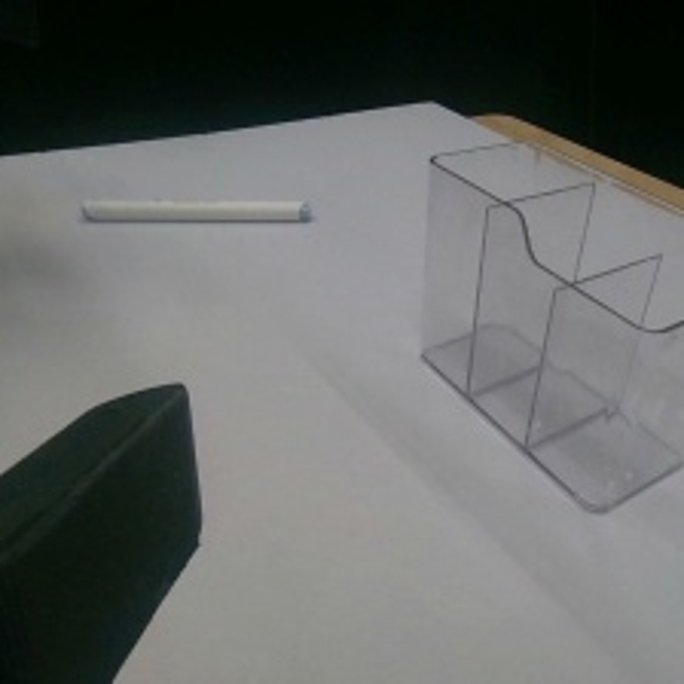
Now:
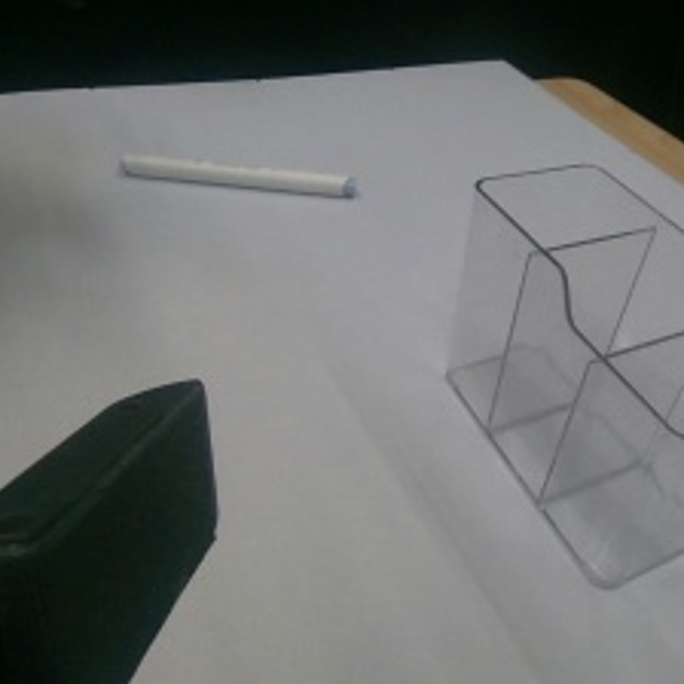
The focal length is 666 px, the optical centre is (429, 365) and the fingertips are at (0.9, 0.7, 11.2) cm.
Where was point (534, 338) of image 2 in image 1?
[500, 318]
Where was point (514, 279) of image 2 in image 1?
[476, 237]
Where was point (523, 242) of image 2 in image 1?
[481, 199]
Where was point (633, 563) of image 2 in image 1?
[621, 489]
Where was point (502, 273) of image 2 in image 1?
[463, 234]
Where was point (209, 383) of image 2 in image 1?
[190, 387]
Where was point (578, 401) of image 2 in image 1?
[545, 354]
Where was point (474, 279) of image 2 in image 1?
[439, 250]
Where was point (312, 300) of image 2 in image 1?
[283, 308]
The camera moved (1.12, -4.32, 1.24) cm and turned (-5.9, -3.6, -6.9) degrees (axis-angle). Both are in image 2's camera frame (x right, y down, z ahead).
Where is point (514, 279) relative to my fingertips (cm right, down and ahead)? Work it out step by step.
Same point in image 1: (476, 237)
Lens distortion: small
Corrected for the turn = (476, 237) rotated by (5.9, 3.6, 6.9) degrees = (540, 173)
Parallax in y = 173 - 279 = -106 px
Pixels from centre = 173 - 365 = -192 px
Depth = (focal length · move down - pixels from centre · move ahead) / parallax = (666 · (-4.32) - (-192) · 1.24) / (-106) = (-2877.12 - (-238.08)) / (-106) = -2639.04 / (-106) = 24.9 cm
Right of the camera = (x - centre x) · depth / focal length = (514 - 429) · 24.9 / 666 = 3.2 cm
Down from the camera = (y - centre y) · depth / focal length = (279 - 365) · 24.9 / 666 = -3.2 cm
From the fingertips = (right, down, depth) - fingertips = (3.2, -3.2, 24.9) - (0.9, 0.7, 11.2) = (2.3, -3.9, 13.7) cm
If I closed now, would that point be between the fingertips? no
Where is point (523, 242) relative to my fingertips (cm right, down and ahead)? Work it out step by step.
Same point in image 1: (481, 199)
Lens distortion: small
Corrected for the turn = (481, 199) rotated by (5.9, 3.6, 6.9) degrees = (550, 133)
Parallax in y = 133 - 242 = -109 px
Pixels from centre = 133 - 365 = -232 px
Depth = (focal length · move down - pixels from centre · move ahead) / parallax = (666 · (-4.32) - (-232) · 1.24) / (-109) = (-2877.12 - (-287.68)) / (-109) = -2589.44 / (-109) = 23.8 cm
Right of the camera = (x - centre x) · depth / focal length = (523 - 429) · 23.8 / 666 = 3.4 cm
Down from the camera = (y - centre y) · depth / focal length = (242 - 365) · 23.8 / 666 = -4.4 cm
From the fingertips = (right, down, depth) - fingertips = (3.4, -4.4, 23.8) - (0.9, 0.7, 11.2) = (2.5, -5.1, 12.6) cm
If I closed now, would that point be between the fingertips? no
